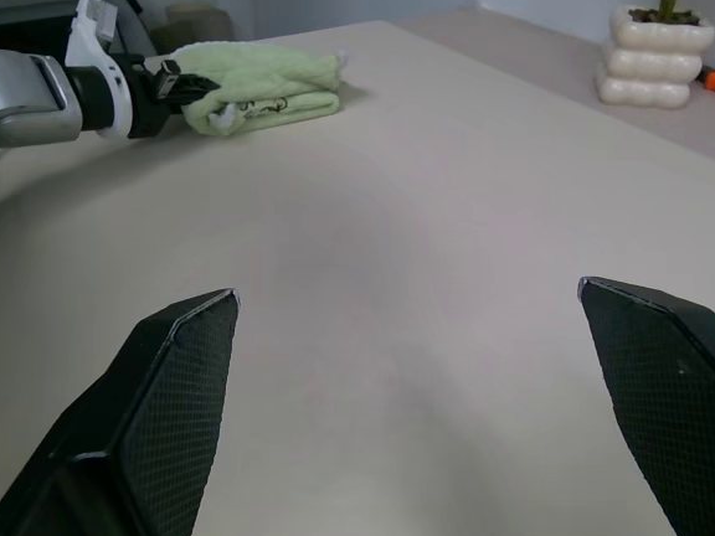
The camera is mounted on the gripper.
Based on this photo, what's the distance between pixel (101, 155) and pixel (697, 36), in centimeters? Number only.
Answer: 54.8
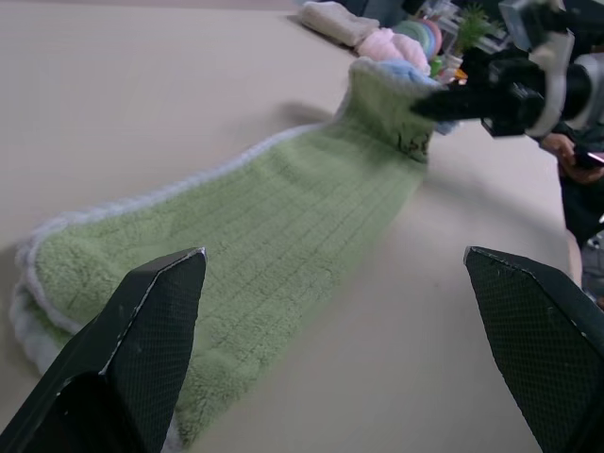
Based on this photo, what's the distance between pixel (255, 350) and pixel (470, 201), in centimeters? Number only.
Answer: 30.8
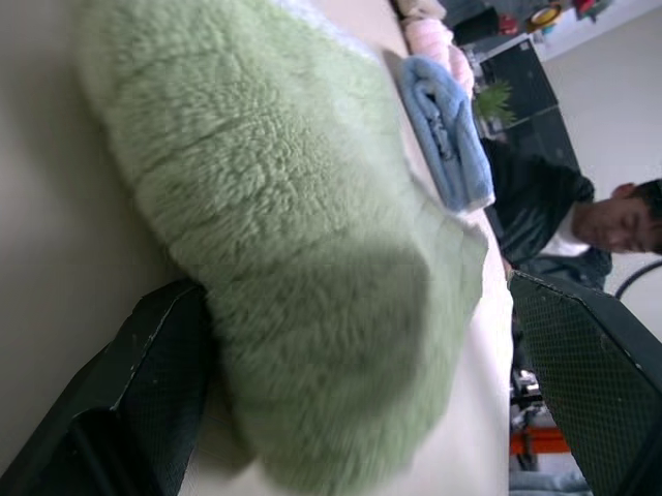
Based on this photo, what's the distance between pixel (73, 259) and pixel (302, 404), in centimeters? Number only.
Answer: 4.8
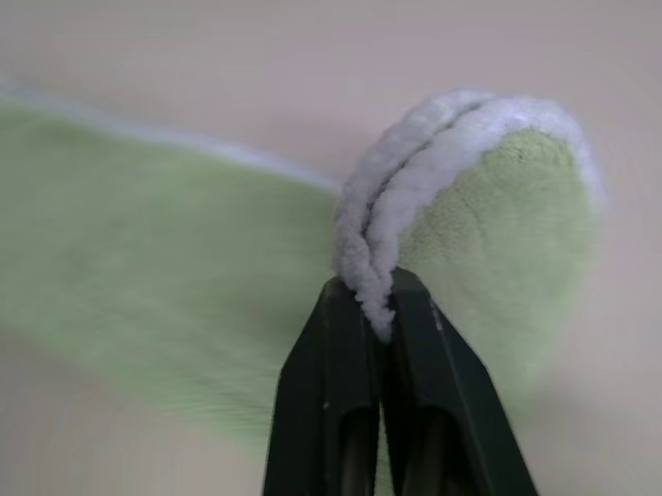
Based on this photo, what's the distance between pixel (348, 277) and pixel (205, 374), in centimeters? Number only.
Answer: 9.5
